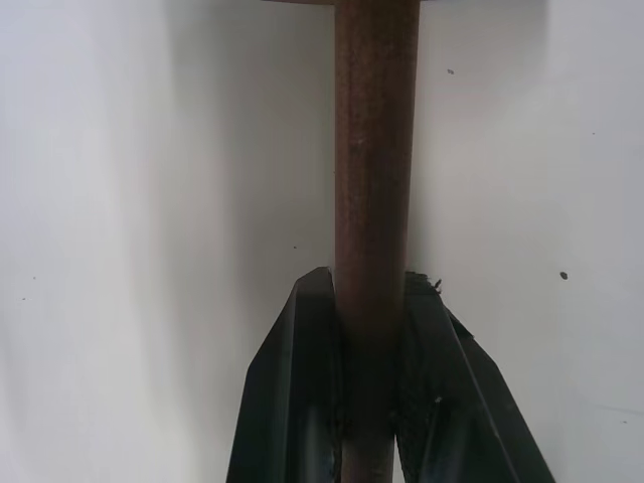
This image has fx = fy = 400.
Who's closer to the camera, the spot at 404,95 or the spot at 193,263?

Of the spot at 404,95 and the spot at 193,263, the one in front from the camera's view is the spot at 404,95.

Who's closer to the camera, the spot at 368,180 or the spot at 219,274?

Of the spot at 368,180 and the spot at 219,274, the one in front from the camera's view is the spot at 368,180.

Who's closer to the camera, the spot at 339,37 or the spot at 604,278?

Of the spot at 339,37 and the spot at 604,278, the one in front from the camera's view is the spot at 339,37.

Who's closer to the camera, the spot at 186,370 or the wooden pole at 374,181?

Of the spot at 186,370 and the wooden pole at 374,181, the one in front from the camera's view is the wooden pole at 374,181.

Distance between the spot at 186,370 and the spot at 404,95 please
In millimetres, please. A rough figure will do.

In the real scene, the spot at 186,370 and the spot at 404,95 are separated by 111 mm, point to point.

Find the distance between the wooden pole at 374,181 and the spot at 193,263. In millimetres, please. A rough figure will do.

The distance separating the wooden pole at 374,181 and the spot at 193,263 is roughly 76 mm.

